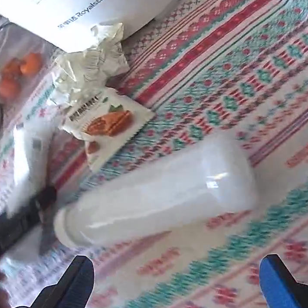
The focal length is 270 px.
**Question:** Give me the width of the translucent plastic bottle at (158, 192), please.
**Answer:** The true width of the translucent plastic bottle at (158, 192) is 1.9 inches.

**Question:** What depth does the camera see the translucent plastic bottle at (158, 192) at?
**Answer:** The camera sees the translucent plastic bottle at (158, 192) at a depth of 6.5 inches.

